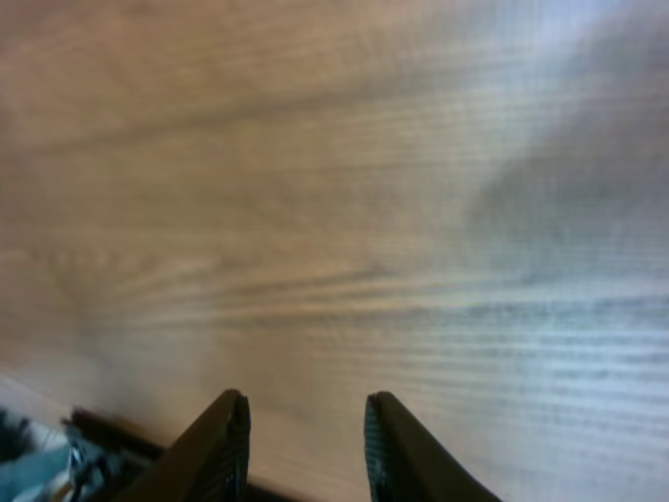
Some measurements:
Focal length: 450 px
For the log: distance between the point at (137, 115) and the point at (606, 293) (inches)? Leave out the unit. 10.5
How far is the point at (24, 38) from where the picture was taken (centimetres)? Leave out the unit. 29.9
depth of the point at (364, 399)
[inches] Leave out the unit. 10.8
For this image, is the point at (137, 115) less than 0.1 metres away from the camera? no
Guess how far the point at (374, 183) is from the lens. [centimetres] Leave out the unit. 21.6
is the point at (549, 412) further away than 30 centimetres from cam no
